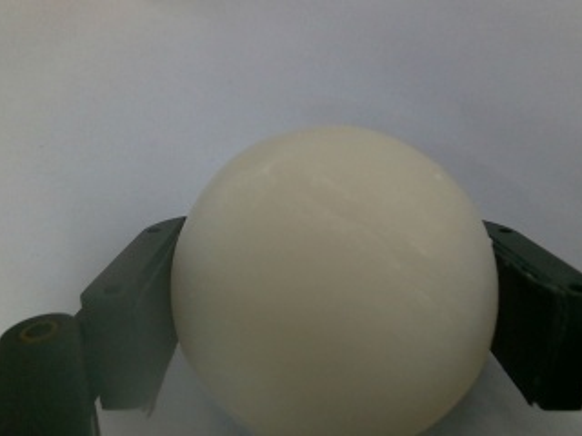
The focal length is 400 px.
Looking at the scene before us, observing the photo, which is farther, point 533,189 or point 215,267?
point 533,189

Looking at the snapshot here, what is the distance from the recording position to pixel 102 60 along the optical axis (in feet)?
0.42

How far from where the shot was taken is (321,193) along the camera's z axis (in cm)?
6.9

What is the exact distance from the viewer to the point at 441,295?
68 millimetres

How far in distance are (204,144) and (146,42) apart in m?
0.04

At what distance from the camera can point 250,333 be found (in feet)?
0.23

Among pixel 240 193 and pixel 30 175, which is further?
pixel 30 175

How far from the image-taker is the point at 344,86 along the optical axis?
12.0 cm

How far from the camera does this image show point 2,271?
11.9 centimetres

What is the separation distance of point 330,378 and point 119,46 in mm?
121

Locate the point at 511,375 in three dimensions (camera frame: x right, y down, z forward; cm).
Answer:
(4.4, 3.1, 7.8)

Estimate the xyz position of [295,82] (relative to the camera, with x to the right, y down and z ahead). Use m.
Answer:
(0.001, -0.042, 0.121)

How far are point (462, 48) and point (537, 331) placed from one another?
0.09 metres

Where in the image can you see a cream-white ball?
[333,280]

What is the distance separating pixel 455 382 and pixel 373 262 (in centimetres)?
2.7

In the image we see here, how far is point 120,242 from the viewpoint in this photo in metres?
0.12

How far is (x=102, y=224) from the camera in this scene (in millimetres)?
119
